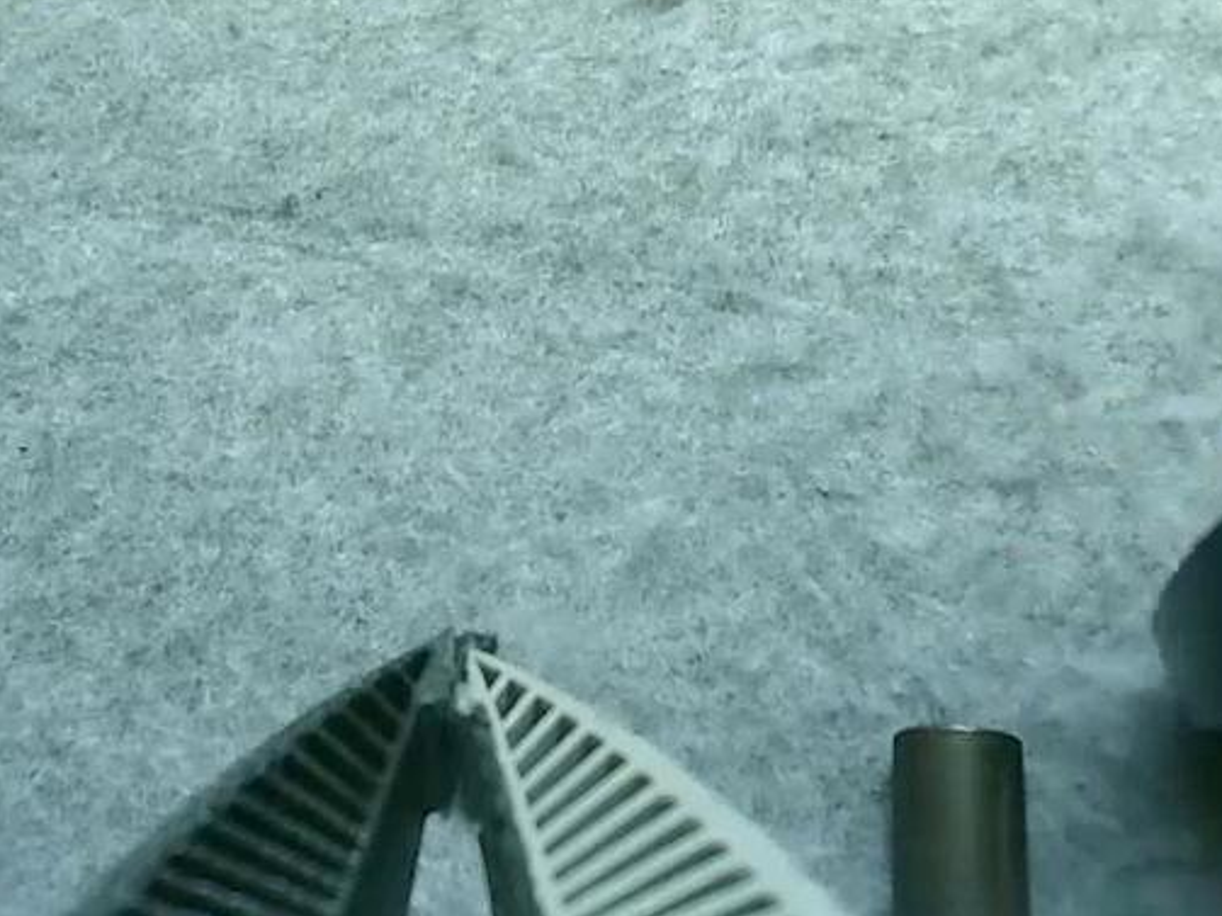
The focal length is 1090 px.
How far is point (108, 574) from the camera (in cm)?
19.8
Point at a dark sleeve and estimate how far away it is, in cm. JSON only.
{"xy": [960, 856], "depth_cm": 14.8}
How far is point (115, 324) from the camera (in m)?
0.221
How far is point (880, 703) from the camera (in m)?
0.170
